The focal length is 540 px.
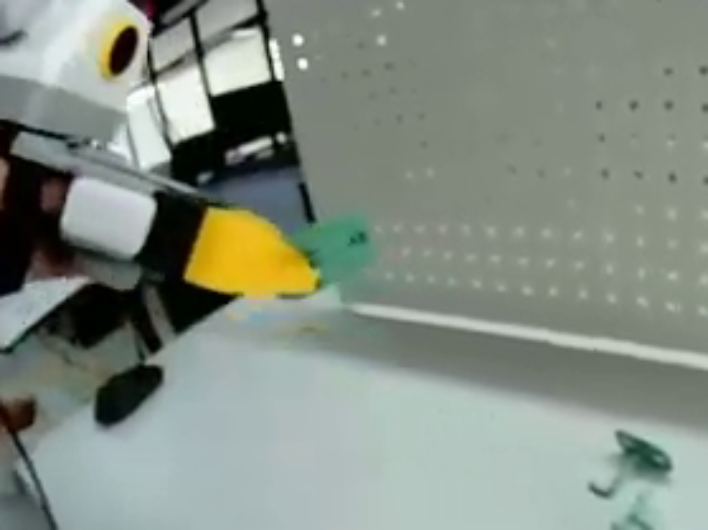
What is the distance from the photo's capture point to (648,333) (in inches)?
14.86

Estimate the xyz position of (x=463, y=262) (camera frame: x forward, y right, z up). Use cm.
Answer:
(48.2, 9.8, 0.3)

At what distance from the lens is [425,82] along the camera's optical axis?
434 millimetres

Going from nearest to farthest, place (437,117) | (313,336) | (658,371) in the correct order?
(658,371) < (437,117) < (313,336)

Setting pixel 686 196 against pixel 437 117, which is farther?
pixel 437 117

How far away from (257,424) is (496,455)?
218 millimetres

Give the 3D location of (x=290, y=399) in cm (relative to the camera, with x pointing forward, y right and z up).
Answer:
(47.7, -6.0, -11.9)

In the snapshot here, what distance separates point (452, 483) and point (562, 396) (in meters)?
0.113

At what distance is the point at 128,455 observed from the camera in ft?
1.537

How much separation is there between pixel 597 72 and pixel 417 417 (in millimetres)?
289

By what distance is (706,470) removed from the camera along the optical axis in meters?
0.256

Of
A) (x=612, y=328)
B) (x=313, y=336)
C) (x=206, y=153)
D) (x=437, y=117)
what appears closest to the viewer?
(x=612, y=328)

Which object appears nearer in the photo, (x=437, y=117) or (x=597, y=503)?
(x=597, y=503)

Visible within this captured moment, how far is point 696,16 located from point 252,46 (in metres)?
4.934

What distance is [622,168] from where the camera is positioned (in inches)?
13.69

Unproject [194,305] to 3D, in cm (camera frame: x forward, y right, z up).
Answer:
(280.6, -86.2, -18.3)

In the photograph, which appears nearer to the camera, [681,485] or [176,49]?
[681,485]

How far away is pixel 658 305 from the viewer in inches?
14.32

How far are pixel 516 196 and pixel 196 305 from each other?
2585 millimetres

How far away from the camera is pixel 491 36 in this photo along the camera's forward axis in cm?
37.9

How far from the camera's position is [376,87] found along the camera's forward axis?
1.545ft

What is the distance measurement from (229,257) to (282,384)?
0.341 meters

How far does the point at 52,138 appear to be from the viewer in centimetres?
19.2
